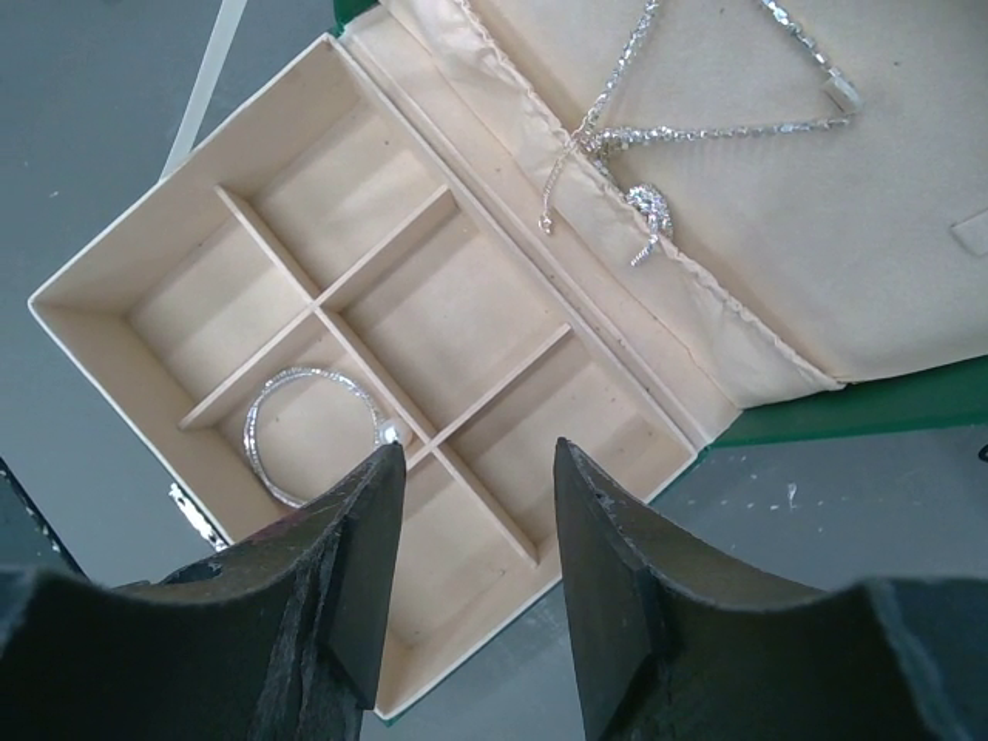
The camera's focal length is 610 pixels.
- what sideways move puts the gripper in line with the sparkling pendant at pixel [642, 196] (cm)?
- Right 5.3 cm
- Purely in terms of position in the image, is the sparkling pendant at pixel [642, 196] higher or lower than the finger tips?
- Higher
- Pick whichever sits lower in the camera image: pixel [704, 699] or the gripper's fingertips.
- Pixel [704, 699]
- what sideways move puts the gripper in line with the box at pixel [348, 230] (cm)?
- Left 6.7 cm
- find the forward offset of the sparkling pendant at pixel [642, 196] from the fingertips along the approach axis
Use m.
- 0.092 m
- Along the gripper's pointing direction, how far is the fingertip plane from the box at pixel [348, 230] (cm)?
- 16.4 cm
